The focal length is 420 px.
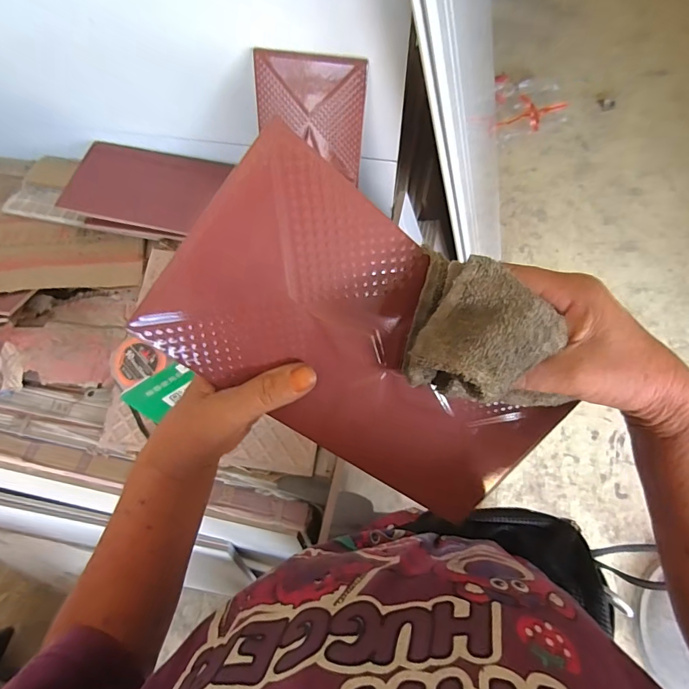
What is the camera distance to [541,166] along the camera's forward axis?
71.40 inches

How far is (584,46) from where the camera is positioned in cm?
220.7

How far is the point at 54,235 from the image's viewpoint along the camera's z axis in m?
0.67

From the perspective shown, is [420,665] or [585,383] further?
[585,383]

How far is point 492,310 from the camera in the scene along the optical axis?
211 mm

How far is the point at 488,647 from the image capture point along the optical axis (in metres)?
0.20

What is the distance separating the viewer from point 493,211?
122.2cm

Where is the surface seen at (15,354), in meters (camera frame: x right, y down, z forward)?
(-0.475, 0.014, 0.603)

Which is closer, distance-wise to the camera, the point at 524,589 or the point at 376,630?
the point at 376,630

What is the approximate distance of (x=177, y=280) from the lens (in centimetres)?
22.8

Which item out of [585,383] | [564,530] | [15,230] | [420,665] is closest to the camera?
[420,665]

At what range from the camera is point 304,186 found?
0.694 feet

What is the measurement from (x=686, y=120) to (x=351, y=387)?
103.64 inches

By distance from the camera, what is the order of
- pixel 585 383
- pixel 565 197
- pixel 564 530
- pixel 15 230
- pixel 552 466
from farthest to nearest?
pixel 565 197 > pixel 552 466 > pixel 15 230 > pixel 564 530 > pixel 585 383

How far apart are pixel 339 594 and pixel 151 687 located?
0.11m

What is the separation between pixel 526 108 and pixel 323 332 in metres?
2.06

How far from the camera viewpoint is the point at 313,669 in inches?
7.94

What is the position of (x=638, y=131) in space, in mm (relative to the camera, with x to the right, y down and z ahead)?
(1291, -937, 1835)

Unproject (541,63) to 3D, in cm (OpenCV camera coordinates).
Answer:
(103.5, -147.9, 219.4)

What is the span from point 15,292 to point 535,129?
6.495 feet

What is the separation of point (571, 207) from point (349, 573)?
6.220 feet

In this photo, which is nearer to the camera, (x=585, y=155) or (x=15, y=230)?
(x=15, y=230)

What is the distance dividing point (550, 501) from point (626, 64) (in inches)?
88.71
